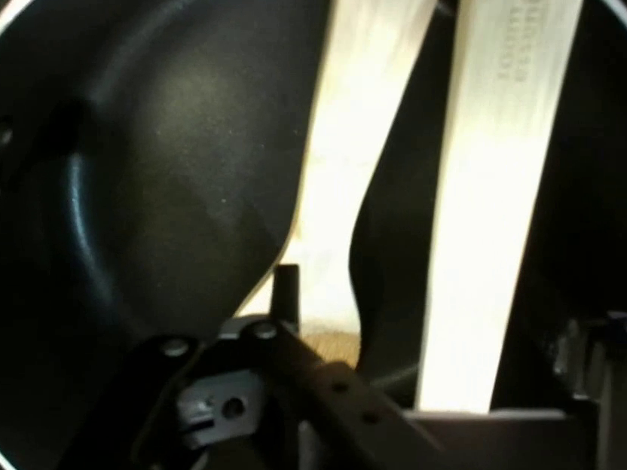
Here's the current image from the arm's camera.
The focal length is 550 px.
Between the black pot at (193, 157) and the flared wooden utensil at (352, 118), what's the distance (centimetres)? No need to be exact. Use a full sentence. The real-world distance between the black pot at (193, 157) and the flared wooden utensil at (352, 118) is approximately 10cm.
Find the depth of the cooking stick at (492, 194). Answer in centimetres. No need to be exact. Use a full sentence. Along the camera's viewing axis, the cooking stick at (492, 194) is 13cm out.
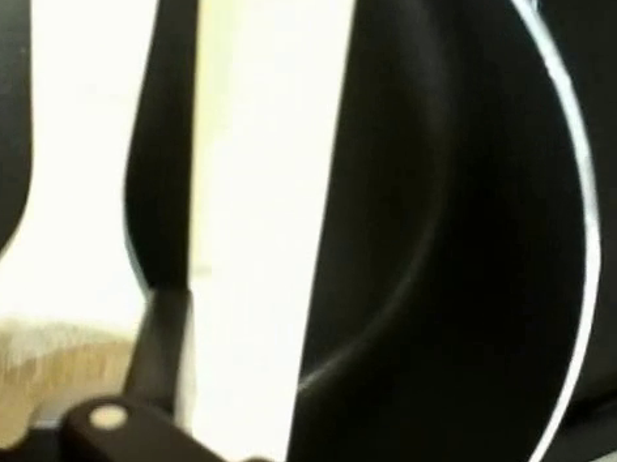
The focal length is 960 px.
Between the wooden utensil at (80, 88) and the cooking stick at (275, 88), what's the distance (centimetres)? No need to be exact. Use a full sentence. The real-world distance between the wooden utensil at (80, 88) and the cooking stick at (275, 88) is approximately 4cm.
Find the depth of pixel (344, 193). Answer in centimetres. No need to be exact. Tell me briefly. Along the camera's viewing axis, pixel (344, 193) is 27cm out.
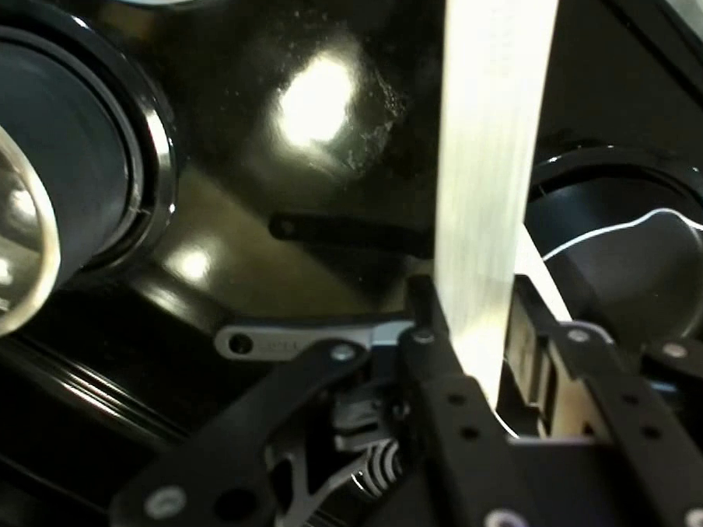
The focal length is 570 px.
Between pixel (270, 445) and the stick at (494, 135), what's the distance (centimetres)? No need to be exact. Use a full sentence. The real-world distance between pixel (270, 445) and the stick at (494, 135) is approximately 9cm.
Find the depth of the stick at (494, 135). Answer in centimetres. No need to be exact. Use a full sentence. Along the camera's viewing axis, the stick at (494, 135) is 13cm out.
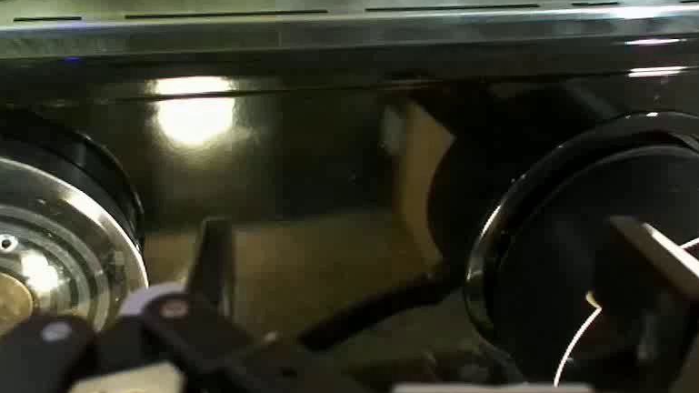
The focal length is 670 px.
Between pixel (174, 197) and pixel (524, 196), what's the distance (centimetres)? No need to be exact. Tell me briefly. The real-world distance between pixel (174, 197) and pixel (524, 196) is approximately 24cm.
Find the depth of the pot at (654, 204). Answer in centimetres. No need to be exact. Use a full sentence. Along the camera's viewing axis, the pot at (654, 204) is 43cm out.
